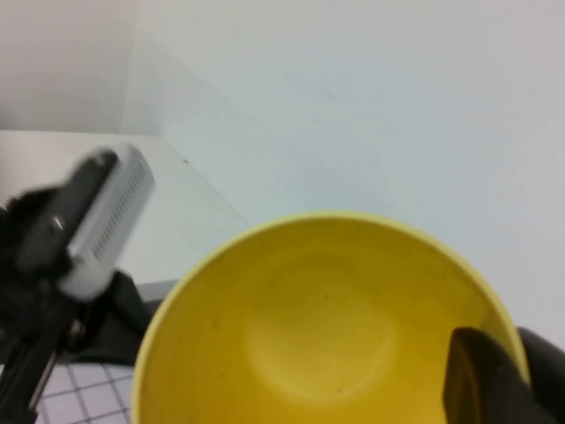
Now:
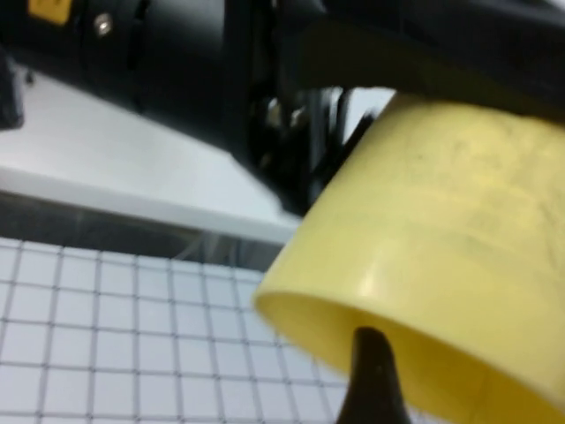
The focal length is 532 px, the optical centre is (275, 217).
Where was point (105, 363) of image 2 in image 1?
out of view
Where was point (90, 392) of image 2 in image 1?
out of view
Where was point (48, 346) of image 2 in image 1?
out of view
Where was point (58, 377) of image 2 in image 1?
out of view
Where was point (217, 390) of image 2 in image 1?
out of view
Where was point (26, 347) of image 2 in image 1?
out of view
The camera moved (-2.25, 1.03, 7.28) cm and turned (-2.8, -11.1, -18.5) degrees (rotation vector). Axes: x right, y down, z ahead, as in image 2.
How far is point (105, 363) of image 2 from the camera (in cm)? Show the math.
Same point in image 1: out of view, so can't triangulate
Estimated depth ~ 47.0 cm
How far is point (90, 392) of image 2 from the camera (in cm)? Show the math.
Same point in image 1: out of view, so can't triangulate
Estimated depth ~ 44.4 cm
